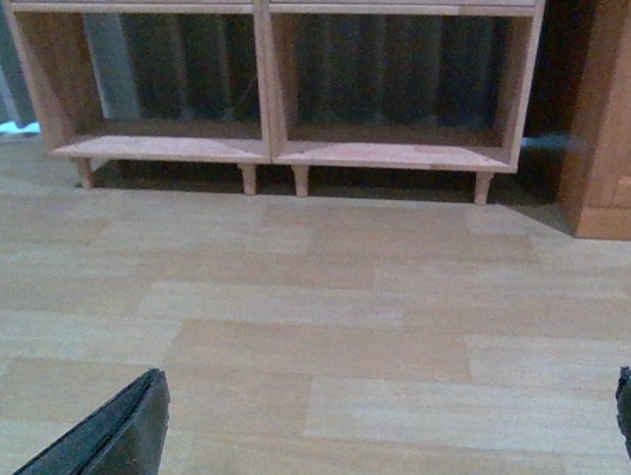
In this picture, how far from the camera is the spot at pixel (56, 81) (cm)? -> About 145.4cm from the camera.
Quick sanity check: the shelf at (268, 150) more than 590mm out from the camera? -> Yes
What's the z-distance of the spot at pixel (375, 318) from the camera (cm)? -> It's roughly 94.9cm from the lens.
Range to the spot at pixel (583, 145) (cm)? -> About 116.9cm from the camera.
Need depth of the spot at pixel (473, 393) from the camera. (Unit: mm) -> Looks like 793mm.
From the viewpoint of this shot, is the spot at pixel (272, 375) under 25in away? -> No
